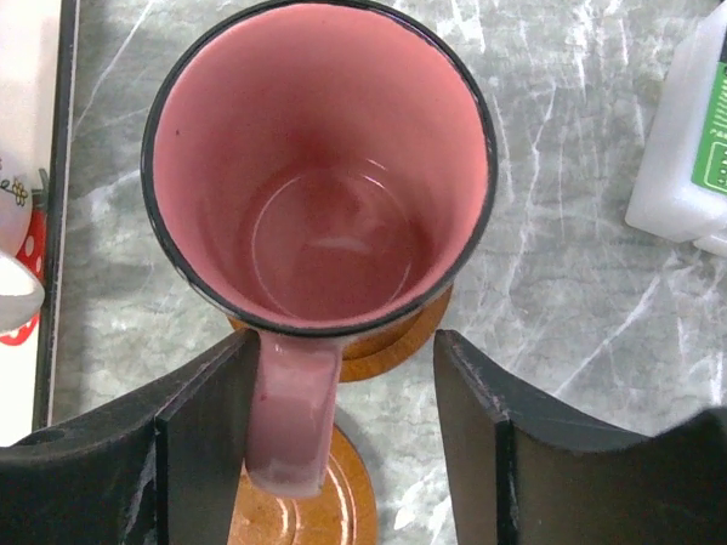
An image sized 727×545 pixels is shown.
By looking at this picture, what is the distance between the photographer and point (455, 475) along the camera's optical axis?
11.5 cm

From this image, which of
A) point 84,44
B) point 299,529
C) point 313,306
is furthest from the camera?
point 84,44

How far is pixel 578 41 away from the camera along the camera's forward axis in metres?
0.276

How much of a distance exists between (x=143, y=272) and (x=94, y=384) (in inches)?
2.17

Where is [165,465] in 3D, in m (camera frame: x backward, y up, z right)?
(-0.082, -0.030, -0.031)

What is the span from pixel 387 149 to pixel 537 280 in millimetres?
125

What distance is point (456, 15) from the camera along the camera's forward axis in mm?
276

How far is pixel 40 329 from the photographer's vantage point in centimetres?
22.6

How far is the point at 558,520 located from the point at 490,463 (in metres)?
0.025

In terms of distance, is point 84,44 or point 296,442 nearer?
point 296,442

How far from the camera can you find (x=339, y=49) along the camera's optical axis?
13.4cm

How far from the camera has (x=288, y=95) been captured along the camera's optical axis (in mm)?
147

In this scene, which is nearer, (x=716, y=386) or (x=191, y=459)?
(x=191, y=459)

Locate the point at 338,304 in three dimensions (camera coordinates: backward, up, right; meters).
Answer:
(-0.178, -0.011, -0.009)

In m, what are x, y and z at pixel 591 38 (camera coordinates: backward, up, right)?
(-0.277, 0.124, 0.121)

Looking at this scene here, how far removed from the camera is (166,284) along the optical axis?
247 millimetres

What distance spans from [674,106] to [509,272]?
4.39 inches

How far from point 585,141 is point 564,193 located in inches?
1.20

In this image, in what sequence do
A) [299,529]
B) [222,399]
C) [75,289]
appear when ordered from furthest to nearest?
1. [75,289]
2. [299,529]
3. [222,399]

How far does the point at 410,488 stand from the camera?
236mm

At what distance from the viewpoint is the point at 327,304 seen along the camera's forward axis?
0.585 feet

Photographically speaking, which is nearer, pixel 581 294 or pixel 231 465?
pixel 231 465

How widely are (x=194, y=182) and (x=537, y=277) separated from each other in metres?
0.177
